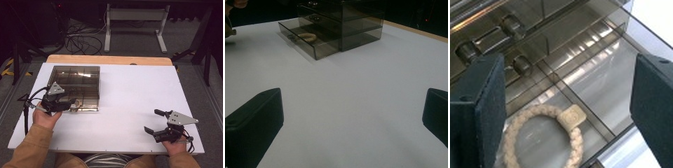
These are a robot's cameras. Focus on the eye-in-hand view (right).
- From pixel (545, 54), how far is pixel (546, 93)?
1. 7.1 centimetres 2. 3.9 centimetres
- 2
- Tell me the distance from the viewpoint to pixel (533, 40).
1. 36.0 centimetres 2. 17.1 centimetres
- 2
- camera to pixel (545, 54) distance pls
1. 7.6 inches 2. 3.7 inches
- 1
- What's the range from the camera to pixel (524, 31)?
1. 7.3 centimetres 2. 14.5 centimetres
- 2
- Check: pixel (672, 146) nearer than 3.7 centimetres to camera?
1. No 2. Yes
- 1
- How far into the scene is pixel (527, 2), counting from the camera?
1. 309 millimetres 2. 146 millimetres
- 2
